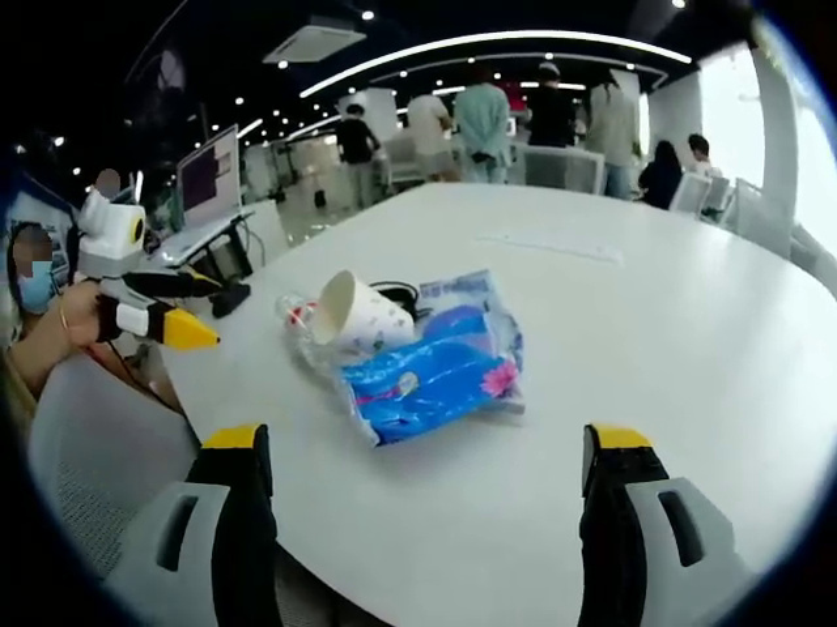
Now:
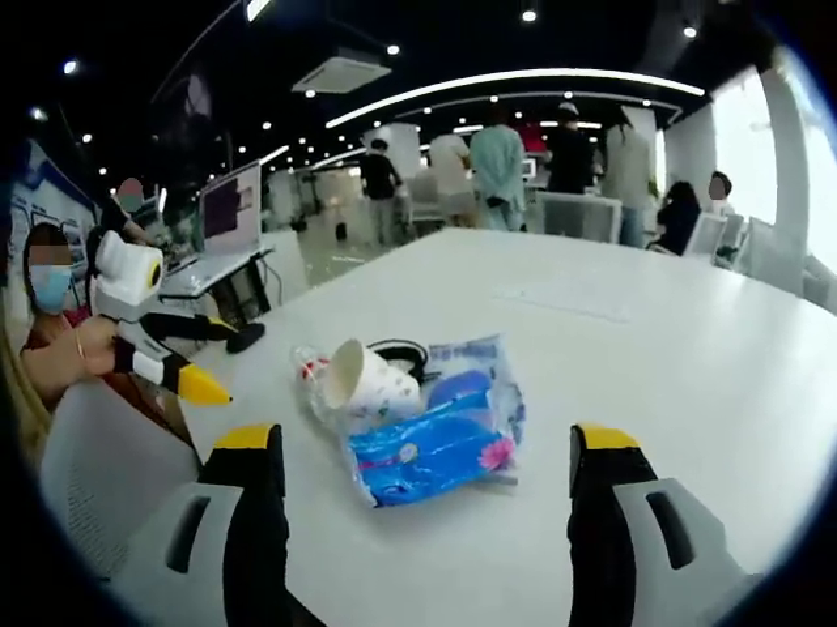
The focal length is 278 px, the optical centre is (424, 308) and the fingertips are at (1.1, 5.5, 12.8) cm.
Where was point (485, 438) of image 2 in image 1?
[487, 363]
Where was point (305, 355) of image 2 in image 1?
[292, 302]
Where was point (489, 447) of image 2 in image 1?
[492, 373]
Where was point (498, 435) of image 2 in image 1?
[500, 360]
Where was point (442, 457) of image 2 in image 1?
[443, 385]
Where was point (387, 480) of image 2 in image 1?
[388, 413]
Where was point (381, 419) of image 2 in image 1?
[376, 353]
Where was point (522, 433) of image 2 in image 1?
[522, 361]
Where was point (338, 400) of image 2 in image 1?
[328, 333]
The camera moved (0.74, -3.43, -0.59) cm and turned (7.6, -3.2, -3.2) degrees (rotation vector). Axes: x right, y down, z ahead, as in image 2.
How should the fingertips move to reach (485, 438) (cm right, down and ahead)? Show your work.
In image 1: (487, 363)
Lens distortion: too large to triangulate
Depth ~ 21.4 cm
Right of the camera ~ 5.2 cm
Down from the camera ~ 11.0 cm
From the fingertips = (right, down, depth) - fingertips = (5.2, 11.0, 21.4) - (1.1, 5.5, 12.8) = (4.1, 5.5, 8.6) cm
Would the fingertips close on that exact spot? no
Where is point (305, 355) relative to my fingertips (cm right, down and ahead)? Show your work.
In image 1: (292, 302)
Lens distortion: too large to triangulate
Depth ~ 33.4 cm
Right of the camera ~ -15.5 cm
Down from the camera ~ 6.1 cm
From the fingertips = (right, down, depth) - fingertips = (-15.5, 6.1, 33.4) - (1.1, 5.5, 12.8) = (-16.6, 0.6, 20.6) cm
Would the fingertips close on that exact spot? no
